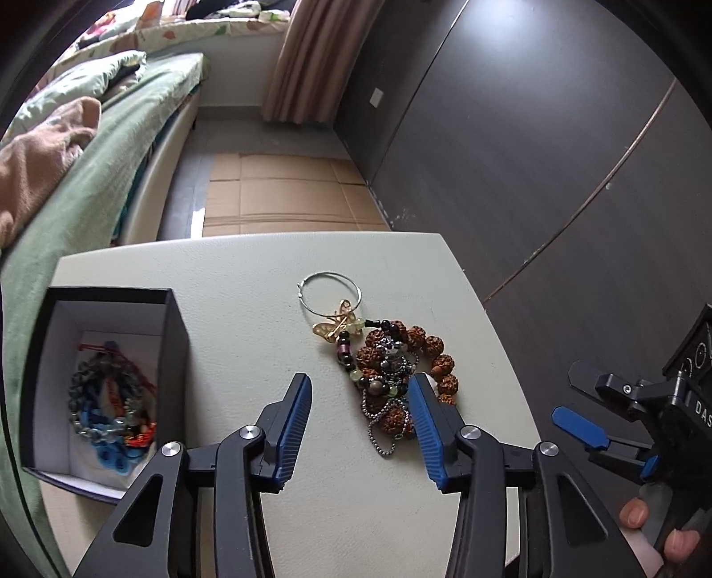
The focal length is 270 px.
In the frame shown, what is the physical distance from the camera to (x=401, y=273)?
264mm

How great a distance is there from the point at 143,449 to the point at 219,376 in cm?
7.4

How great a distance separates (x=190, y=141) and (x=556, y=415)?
1.54 m

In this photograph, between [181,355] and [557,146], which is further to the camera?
[557,146]

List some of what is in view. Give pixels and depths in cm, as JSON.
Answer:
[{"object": "black box", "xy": [176, 338], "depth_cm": 13.0}, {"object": "pale table", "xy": [249, 285], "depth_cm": 20.4}, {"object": "dark wall", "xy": [512, 147], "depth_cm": 50.2}, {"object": "gold butterfly charm", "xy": [332, 327], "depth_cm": 20.3}]

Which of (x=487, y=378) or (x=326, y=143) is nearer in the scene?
(x=487, y=378)

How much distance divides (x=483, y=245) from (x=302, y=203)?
645 millimetres

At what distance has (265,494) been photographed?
0.432 feet

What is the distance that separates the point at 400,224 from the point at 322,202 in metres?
0.31

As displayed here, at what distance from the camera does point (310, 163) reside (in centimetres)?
111.0

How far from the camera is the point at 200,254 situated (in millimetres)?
202

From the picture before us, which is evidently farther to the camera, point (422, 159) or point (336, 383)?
point (422, 159)

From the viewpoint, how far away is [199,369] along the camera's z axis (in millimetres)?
158

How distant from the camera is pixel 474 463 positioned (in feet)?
0.20

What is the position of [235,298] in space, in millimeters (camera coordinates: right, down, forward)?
(-94, -8, 194)

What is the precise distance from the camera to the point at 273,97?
1.03 meters

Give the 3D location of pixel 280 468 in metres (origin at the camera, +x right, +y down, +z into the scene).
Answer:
(-0.021, 0.044, 0.064)

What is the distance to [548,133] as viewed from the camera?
0.40 metres
